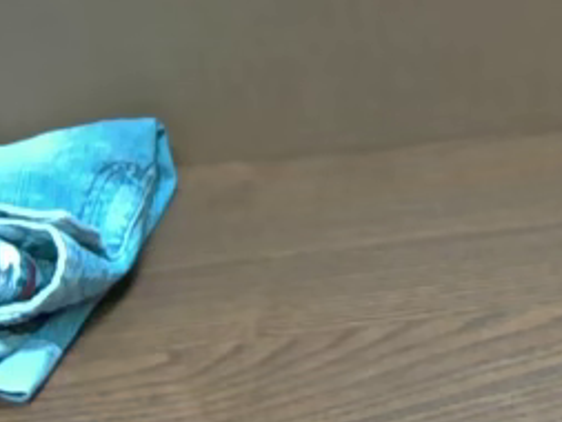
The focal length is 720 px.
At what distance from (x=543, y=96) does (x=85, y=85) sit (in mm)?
370

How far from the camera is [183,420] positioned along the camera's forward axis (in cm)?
36.4

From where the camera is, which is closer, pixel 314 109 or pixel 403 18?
pixel 403 18

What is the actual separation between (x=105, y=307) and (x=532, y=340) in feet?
0.834

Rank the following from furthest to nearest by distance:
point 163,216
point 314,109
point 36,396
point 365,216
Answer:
point 314,109 > point 163,216 > point 365,216 > point 36,396

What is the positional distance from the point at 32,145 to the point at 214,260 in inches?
6.42

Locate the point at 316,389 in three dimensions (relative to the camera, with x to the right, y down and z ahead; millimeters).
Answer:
(19, 90, 365)

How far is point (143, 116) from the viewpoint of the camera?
61.8cm

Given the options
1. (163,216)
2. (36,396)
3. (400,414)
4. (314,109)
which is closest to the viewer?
(400,414)

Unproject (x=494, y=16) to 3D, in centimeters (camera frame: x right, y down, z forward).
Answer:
(17.0, -15.7, 56.0)

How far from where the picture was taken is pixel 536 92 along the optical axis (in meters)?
0.591

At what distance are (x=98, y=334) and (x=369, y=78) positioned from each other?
291 millimetres

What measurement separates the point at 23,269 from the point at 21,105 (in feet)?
0.815

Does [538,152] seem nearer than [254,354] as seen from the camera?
No

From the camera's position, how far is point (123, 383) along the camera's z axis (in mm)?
397

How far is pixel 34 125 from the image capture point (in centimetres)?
62.6

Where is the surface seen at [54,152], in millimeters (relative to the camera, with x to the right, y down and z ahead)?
(-150, -40, 539)

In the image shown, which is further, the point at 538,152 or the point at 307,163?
the point at 307,163

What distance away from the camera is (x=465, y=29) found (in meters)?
0.567

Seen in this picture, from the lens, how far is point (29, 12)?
1.893 ft

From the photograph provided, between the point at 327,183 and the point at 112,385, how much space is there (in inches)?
9.47

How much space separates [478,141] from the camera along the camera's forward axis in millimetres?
608

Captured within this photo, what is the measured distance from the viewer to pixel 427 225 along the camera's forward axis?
493 mm
